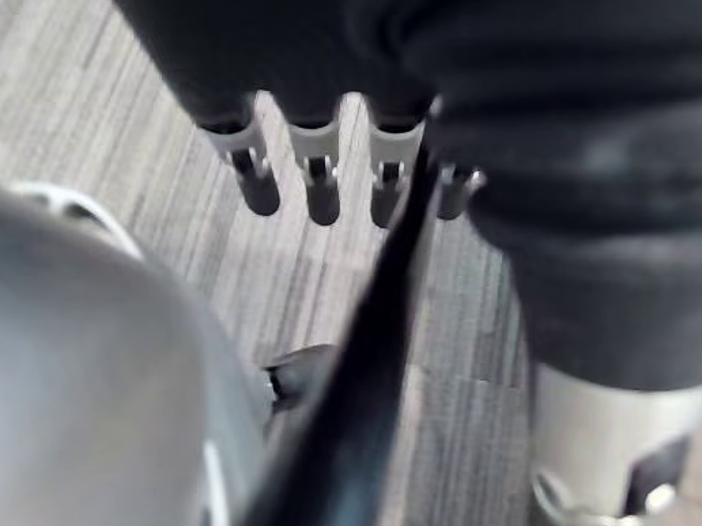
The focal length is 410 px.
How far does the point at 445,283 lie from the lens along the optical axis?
58.8 cm

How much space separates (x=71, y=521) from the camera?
0.345ft

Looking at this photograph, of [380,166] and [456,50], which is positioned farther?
[380,166]

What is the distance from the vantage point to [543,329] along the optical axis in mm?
63

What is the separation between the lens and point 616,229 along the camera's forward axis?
50 mm

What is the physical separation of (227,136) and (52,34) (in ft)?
2.262

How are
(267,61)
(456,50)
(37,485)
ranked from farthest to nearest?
(37,485) → (267,61) → (456,50)

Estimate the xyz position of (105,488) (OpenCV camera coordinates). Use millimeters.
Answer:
(-67, 62, 117)

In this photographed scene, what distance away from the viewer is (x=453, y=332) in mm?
569

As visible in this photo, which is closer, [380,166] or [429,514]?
[380,166]

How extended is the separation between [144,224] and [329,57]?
0.561 meters

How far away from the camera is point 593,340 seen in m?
0.058

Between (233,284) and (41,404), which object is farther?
(233,284)

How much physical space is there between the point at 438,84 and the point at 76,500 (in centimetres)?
12.9

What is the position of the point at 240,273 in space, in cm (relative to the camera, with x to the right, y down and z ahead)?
(-14.7, 1.5, 56.1)

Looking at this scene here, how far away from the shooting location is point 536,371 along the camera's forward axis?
0.229 feet

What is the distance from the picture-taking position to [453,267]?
0.597 metres

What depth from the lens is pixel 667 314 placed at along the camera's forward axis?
5.1cm

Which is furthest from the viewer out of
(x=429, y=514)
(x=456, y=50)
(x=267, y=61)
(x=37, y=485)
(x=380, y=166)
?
(x=429, y=514)

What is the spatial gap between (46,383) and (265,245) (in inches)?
19.56

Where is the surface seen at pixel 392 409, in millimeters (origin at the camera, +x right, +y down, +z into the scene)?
(8, 30, 82)

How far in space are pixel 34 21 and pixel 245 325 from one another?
1.771 feet

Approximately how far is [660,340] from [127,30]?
78.2cm
